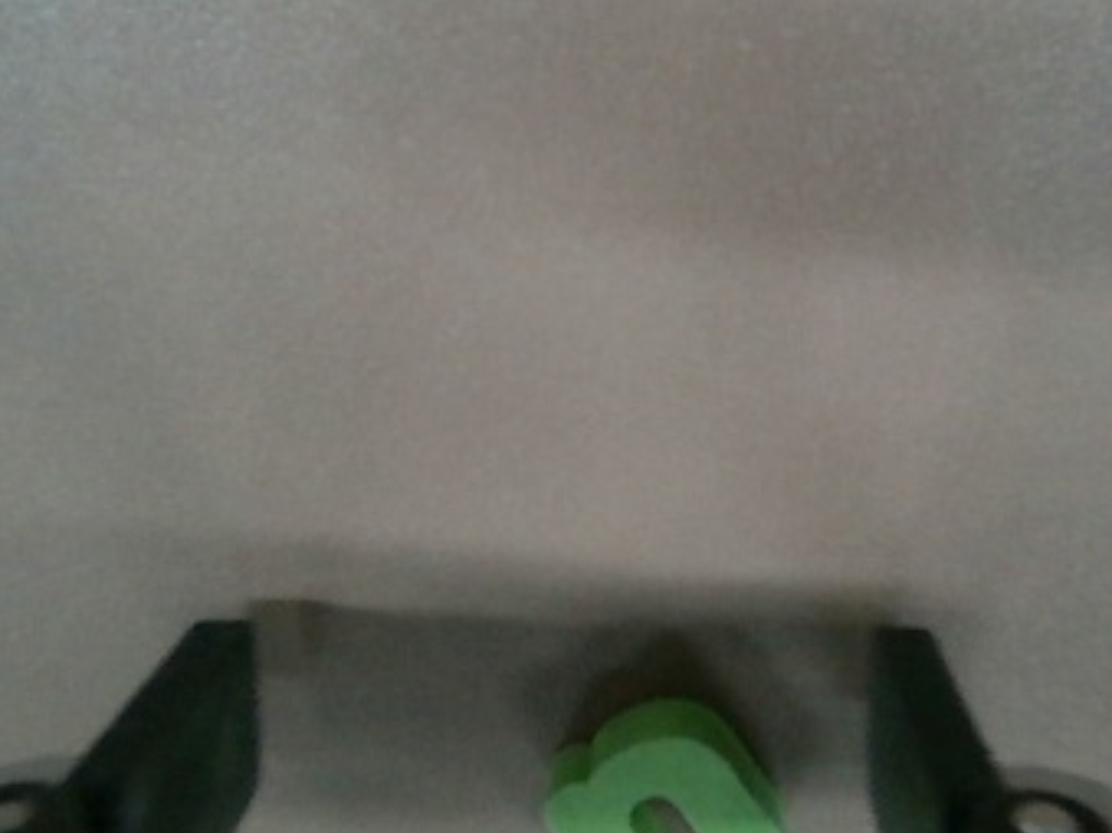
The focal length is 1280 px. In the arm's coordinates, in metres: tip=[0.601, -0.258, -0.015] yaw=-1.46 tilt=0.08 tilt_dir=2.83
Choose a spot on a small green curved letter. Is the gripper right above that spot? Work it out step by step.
Small green curved letter: at (670, 749)
Where the gripper would land: (560, 717)
Gap right in the image ~ 0.015 m
Gap up in the image ~ 0.005 m (measured in the arm's xy plane; from this camera angle, the point appears below the landing spot)
Image right, in the arm's axes = (cos(yaw), sin(yaw)) = (cos(-1.46), sin(-1.46)) = (0.111, -0.994)
Image up, in the arm's axes = (-sin(yaw), cos(yaw)) = (0.994, 0.111)
Move = gap right * image right + gap up * image up = 0.015 * (0.111, -0.994) + 0.005 * (0.994, 0.111) = (0.007, -0.014) m
Target = tip + move = (0.601, -0.258) + (0.007, -0.014) = (0.608, -0.272) m
Length of the move = sqrt(0.007**2 + (-0.014)**2) = 0.016 m
Lined up (within 0.02 m)? 0.016 < 0.02, so yes
